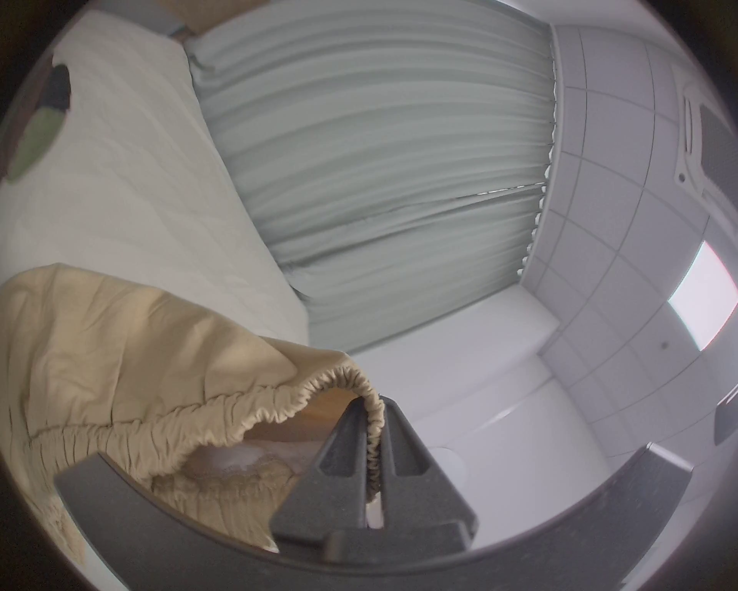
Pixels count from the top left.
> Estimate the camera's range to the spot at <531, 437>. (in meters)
Close to 1.642 meters.
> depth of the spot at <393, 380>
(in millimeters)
1874 millimeters.
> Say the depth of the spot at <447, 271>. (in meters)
The depth is 1.746 meters.
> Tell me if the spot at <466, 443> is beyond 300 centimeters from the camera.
No.
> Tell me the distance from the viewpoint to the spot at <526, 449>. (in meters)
I'd estimate 1.572 meters.
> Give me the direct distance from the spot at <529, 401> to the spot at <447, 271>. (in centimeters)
It's about 203.6 centimeters.
